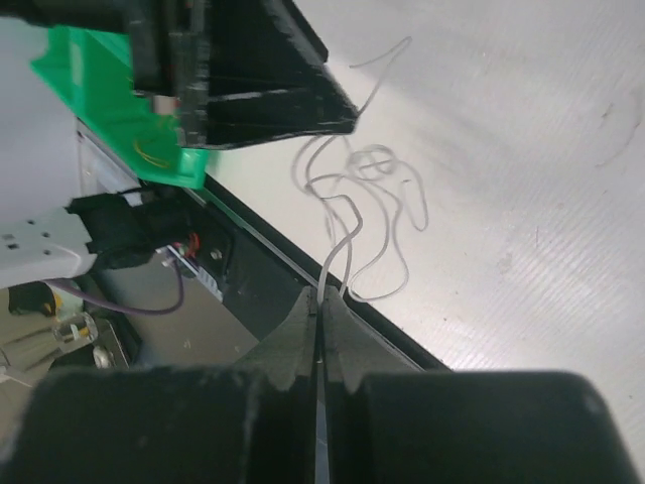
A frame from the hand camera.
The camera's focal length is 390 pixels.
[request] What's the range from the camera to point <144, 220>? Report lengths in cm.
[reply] Roughly 47.7 centimeters.
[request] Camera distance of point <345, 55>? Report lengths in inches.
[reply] Roughly 12.8 inches.
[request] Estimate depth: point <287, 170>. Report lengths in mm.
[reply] Roughly 402 millimeters.
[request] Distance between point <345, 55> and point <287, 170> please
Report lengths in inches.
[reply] Roughly 4.9 inches.
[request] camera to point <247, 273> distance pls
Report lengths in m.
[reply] Roughly 0.489 meters.
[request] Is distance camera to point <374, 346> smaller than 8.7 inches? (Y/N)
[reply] Y.
